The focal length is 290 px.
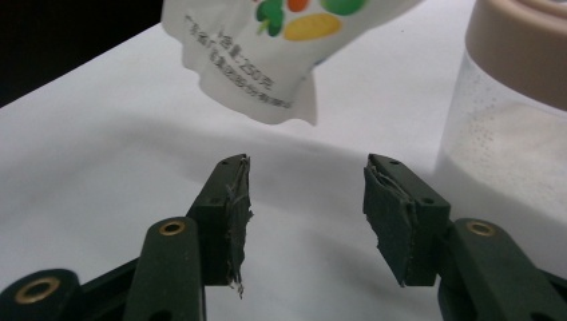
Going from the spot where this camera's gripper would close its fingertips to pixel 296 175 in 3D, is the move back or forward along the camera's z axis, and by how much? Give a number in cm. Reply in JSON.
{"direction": "forward", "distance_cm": 5.8}

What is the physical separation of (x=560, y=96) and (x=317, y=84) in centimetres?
17.8

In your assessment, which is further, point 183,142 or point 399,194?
point 183,142

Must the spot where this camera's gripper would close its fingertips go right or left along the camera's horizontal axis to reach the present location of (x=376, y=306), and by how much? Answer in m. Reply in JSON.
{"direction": "right", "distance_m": 0.029}

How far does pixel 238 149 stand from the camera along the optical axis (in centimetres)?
19.5

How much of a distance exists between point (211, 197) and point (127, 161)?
0.528 ft

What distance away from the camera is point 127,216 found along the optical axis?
17.1 cm

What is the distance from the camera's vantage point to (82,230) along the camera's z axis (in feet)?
0.55

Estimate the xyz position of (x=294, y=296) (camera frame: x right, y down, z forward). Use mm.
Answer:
(5, 58, 123)

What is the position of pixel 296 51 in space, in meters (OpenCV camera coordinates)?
(0.005, -0.043, 0.113)

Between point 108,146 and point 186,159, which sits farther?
point 108,146

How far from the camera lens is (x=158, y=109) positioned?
0.822 feet

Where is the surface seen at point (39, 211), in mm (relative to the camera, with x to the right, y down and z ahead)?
(-157, 33, 186)

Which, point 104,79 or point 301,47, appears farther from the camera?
point 104,79

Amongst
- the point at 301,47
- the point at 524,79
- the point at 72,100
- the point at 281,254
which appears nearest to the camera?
the point at 524,79

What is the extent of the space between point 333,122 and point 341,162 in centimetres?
3.8

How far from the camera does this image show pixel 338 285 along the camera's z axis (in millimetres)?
123

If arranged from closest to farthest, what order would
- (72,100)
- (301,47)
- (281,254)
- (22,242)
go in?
1. (301,47)
2. (281,254)
3. (22,242)
4. (72,100)

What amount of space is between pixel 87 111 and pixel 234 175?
253 millimetres

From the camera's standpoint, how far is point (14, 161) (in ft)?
0.76

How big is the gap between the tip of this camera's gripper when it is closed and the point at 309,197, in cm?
4.7

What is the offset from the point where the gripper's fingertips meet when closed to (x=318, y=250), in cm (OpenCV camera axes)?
(0.8, 3.4, 2.3)

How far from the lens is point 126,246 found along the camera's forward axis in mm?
156

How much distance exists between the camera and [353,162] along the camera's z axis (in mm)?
170

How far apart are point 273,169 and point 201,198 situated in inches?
4.03

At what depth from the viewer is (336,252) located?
134 mm

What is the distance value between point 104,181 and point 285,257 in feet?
0.46
